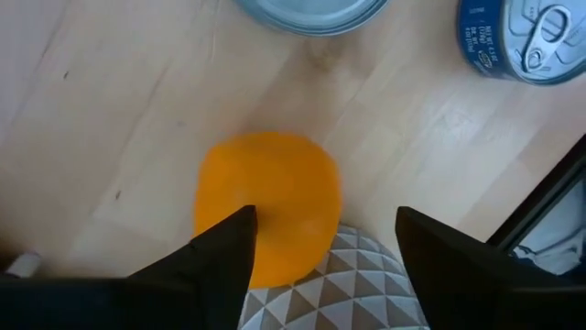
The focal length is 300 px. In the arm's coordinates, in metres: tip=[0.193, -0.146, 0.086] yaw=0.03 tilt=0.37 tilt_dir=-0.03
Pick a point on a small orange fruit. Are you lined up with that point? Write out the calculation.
Small orange fruit: at (270, 202)
Where the gripper would land: (314, 209)
Offset right in the image: about -0.016 m
Offset up in the image: about 0.004 m
Image right, in the arm's axes = (cos(yaw), sin(yaw)) = (cos(0.03), sin(0.03)) = (1.000, 0.030)
Image up, in the arm's axes = (-sin(yaw), cos(yaw)) = (-0.030, 1.000)
Move = offset right * image right + offset up * image up = -0.016 * (1.000, 0.030) + 0.004 * (-0.030, 1.000) = (-0.016, 0.004) m
Target = tip + move = (0.193, -0.146) + (-0.016, 0.004) = (0.177, -0.142) m
Distance to move = sqrt((-0.016)^2 + 0.004^2) = 0.016 m
Lined up (within 0.02 m)? 0.016 < 0.02, so yes
